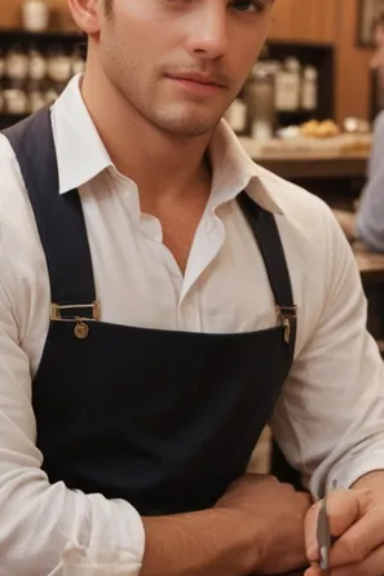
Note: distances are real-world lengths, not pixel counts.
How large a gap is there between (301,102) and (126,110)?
7.39 meters

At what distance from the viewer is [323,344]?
1.82 metres

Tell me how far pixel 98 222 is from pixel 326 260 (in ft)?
1.18

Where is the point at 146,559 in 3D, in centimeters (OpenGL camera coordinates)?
(-5, -30, -144)

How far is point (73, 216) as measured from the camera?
1.59m

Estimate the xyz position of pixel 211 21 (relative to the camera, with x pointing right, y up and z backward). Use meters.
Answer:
(0.02, 0.34, -1.59)

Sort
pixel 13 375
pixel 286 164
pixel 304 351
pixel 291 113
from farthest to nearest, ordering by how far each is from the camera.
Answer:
pixel 291 113, pixel 286 164, pixel 304 351, pixel 13 375

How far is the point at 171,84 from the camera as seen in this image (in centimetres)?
162

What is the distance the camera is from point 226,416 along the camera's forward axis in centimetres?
165

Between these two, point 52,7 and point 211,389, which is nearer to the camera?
point 211,389

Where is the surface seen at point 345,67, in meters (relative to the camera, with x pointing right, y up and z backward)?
(1.15, 1.64, -9.44)

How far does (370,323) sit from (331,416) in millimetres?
2485

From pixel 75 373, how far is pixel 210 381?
186 millimetres

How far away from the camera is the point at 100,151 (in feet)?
5.36

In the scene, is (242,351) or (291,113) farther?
(291,113)

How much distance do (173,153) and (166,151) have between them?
0.01 metres

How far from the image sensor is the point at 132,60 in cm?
163

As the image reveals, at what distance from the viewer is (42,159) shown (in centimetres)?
162

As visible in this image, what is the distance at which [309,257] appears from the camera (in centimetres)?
179

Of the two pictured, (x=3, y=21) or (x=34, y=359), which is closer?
(x=34, y=359)

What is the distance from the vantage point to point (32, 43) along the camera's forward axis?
766 centimetres

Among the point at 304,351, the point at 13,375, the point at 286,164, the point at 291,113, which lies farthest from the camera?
the point at 291,113

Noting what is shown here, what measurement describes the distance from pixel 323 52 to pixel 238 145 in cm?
748
